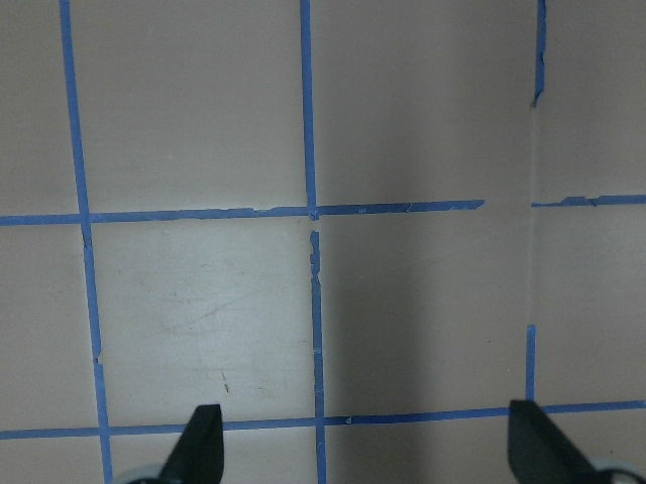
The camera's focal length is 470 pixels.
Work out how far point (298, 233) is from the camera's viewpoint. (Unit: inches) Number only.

19.9

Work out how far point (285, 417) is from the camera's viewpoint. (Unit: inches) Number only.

20.9

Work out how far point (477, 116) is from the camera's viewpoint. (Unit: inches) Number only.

19.6

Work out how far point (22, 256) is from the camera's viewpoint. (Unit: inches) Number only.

19.6

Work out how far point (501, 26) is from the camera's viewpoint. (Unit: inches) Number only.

19.1

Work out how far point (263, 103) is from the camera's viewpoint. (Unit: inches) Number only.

19.2

